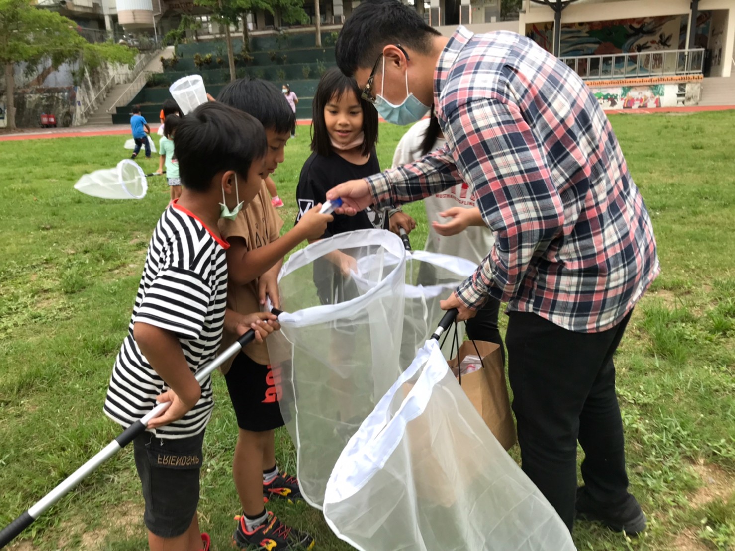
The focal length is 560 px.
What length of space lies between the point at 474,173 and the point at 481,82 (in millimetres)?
193

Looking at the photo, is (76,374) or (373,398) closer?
(373,398)

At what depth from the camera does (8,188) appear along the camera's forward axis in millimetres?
8203

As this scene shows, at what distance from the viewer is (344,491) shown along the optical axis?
1137 millimetres

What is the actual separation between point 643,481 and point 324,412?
4.16 feet

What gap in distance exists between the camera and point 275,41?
31219mm

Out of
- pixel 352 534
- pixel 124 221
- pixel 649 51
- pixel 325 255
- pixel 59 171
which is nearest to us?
pixel 352 534

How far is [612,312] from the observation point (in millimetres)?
1415

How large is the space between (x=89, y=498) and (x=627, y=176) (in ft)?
7.06

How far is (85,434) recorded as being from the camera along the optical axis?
2.41m

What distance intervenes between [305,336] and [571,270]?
0.70 metres

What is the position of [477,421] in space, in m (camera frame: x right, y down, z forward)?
(0.27, 0.36, 1.40)

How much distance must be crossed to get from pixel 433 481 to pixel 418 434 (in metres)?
0.13

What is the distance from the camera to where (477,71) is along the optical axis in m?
1.23

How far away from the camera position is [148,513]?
1.53 metres

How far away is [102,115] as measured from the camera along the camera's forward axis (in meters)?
26.4

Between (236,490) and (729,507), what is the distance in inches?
66.8

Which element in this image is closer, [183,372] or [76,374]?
[183,372]

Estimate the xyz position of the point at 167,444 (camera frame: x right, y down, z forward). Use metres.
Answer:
(-0.52, 0.44, 1.47)

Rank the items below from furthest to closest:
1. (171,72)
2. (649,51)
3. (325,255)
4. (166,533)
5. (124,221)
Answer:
(171,72) > (649,51) > (124,221) > (325,255) > (166,533)

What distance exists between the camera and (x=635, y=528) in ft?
6.07

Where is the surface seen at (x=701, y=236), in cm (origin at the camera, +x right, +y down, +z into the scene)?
(270, -31, 456)

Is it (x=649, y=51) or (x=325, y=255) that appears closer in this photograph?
(x=325, y=255)
